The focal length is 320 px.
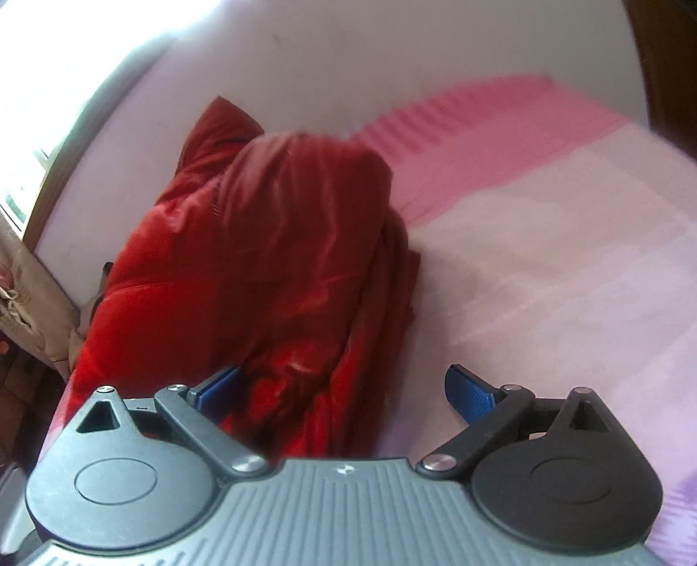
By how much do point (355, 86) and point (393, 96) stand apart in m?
0.058

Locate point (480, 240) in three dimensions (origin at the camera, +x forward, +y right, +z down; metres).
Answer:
(0.205, 0.093, -0.033)

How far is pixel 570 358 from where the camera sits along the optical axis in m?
0.124

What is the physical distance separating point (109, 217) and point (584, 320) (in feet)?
2.747

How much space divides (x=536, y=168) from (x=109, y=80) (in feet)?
2.339

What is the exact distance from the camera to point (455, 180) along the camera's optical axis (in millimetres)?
264

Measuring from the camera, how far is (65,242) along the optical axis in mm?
638

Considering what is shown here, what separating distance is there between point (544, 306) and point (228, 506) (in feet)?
0.549

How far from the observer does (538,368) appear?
131 mm

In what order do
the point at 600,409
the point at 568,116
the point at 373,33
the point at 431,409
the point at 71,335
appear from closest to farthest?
1. the point at 600,409
2. the point at 431,409
3. the point at 568,116
4. the point at 373,33
5. the point at 71,335

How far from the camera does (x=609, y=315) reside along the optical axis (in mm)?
122

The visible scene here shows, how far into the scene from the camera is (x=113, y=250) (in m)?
0.657

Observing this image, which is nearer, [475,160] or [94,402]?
[94,402]

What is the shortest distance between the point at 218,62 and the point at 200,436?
0.554 meters

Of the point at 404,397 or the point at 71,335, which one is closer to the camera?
the point at 404,397

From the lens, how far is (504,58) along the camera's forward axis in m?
0.354

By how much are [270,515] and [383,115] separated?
1.654 feet

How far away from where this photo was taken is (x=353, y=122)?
45.5 centimetres

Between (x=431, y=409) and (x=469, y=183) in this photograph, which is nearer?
(x=431, y=409)

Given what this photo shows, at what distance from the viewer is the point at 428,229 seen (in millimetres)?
240

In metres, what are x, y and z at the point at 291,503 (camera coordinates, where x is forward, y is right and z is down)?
(0.047, -0.009, 0.037)

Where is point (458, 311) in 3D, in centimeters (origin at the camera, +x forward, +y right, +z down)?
(18.0, 6.7, 1.3)

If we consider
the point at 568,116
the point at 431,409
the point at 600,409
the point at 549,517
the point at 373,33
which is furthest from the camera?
the point at 373,33
